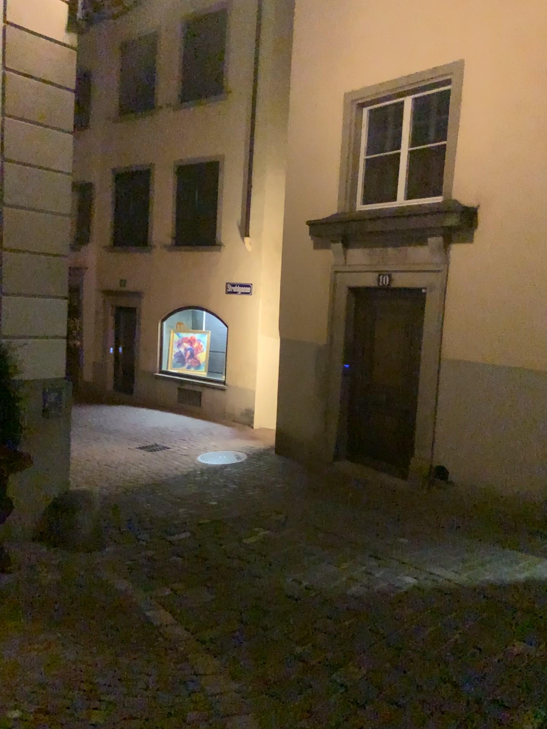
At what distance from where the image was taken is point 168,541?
192 inches

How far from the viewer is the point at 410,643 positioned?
337cm

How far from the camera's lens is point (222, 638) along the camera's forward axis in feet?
11.1

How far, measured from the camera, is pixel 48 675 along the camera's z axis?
2807mm

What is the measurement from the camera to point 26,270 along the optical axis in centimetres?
448

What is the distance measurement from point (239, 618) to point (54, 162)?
3.49 meters

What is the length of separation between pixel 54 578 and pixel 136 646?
1053 mm

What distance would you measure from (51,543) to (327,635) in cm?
232

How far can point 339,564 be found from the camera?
14.9ft

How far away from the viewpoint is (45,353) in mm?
4656

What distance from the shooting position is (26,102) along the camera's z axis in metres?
4.44

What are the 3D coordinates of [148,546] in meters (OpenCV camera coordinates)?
(-0.97, 1.49, 4.75)

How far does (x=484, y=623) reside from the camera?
3643 millimetres

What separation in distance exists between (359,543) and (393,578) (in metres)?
0.71

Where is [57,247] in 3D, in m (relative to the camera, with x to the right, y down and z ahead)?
(-1.64, -0.83, 4.62)

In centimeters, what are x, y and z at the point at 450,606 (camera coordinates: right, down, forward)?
(113, 159, 386)
